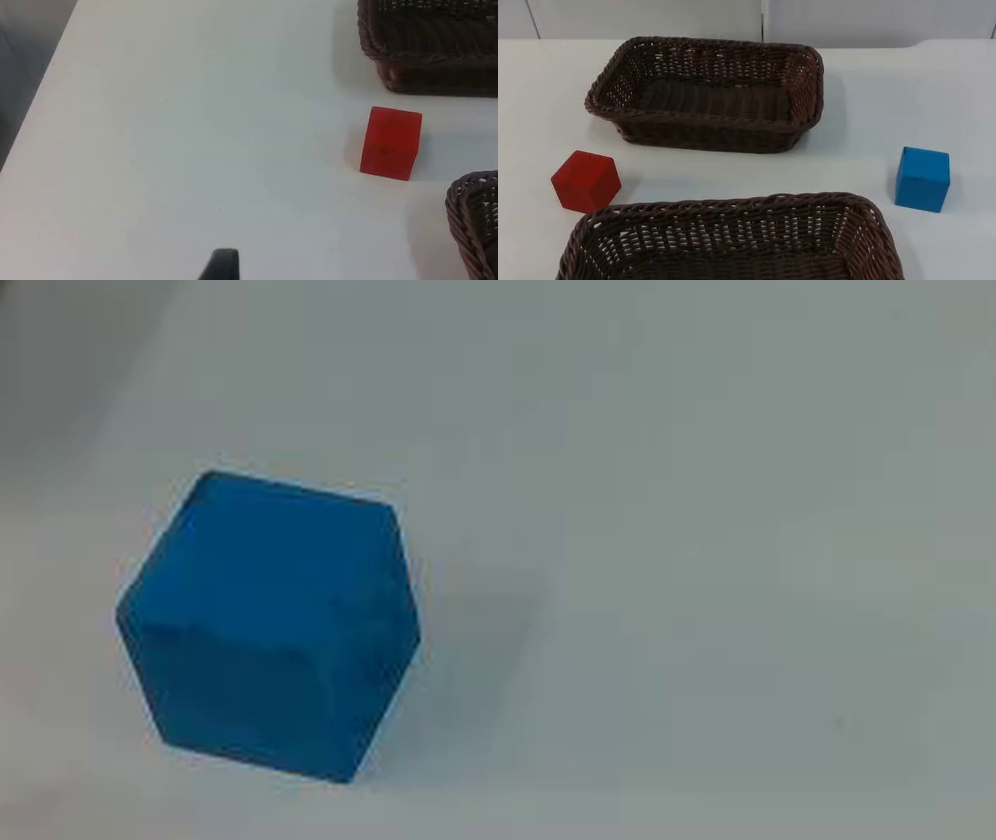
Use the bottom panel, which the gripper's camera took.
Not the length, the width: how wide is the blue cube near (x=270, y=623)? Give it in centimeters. The blue cube near (x=270, y=623): about 7.3 centimeters.
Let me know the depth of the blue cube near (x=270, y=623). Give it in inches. Roughly 17.7 inches.
